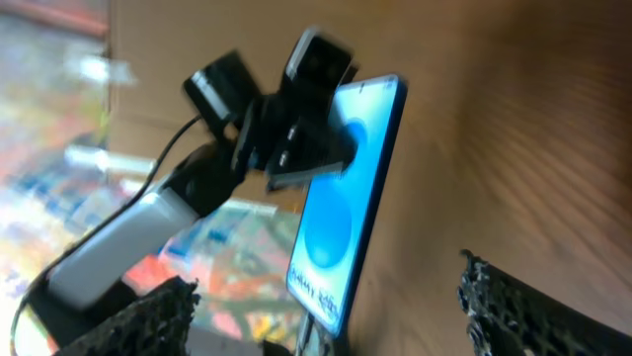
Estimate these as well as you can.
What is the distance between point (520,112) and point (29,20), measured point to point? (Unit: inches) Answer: 38.5
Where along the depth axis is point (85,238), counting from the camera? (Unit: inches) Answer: 14.2
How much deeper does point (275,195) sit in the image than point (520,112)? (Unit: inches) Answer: 28.0
